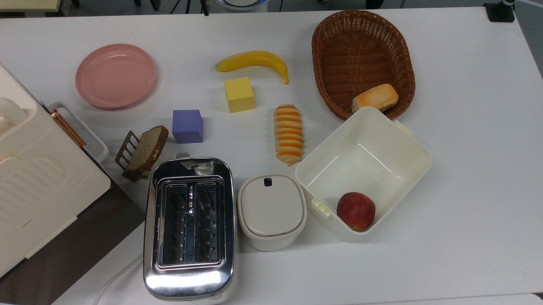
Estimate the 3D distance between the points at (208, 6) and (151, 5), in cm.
10.6
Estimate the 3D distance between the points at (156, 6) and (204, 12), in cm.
8.7
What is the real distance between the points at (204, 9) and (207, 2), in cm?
1.3
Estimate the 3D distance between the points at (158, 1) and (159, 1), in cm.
0.6
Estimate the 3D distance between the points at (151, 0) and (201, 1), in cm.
9.0
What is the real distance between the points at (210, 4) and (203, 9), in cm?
1.5
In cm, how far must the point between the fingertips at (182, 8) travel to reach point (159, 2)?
4.2
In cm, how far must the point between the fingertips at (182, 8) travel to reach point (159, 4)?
4.3
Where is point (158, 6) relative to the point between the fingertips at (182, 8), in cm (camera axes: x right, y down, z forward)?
-4.2, -0.5, 0.2
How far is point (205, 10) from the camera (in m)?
0.659
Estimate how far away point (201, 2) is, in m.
0.636
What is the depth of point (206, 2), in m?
0.640
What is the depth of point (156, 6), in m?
0.667
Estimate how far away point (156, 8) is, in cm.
67.0
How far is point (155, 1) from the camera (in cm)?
66.2
